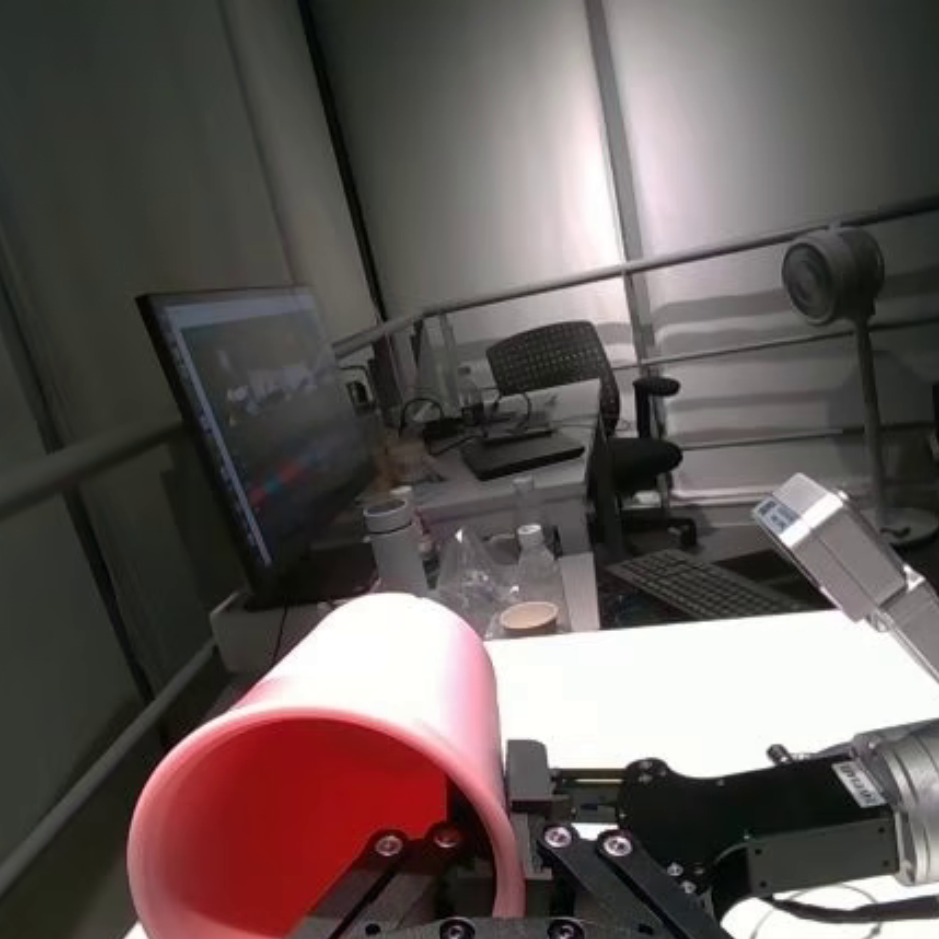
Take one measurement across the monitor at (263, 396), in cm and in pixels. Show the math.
True span ~ 37.5 cm
Opposite edges: (221, 292), (319, 534)
Span in the image = sqrt((319 - 221)**2 + (534 - 292)**2) = 261 px
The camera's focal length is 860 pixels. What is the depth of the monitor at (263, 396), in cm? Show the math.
Distance = focal length * true span / span in the image = 860 * 37.5 / 261 = 123.6 cm
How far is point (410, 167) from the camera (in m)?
3.249
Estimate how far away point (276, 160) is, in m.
2.722
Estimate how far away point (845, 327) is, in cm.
299.6
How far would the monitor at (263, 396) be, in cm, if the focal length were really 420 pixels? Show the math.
Distance = focal length * true span / span in the image = 420 * 37.5 / 261 = 60.3 cm
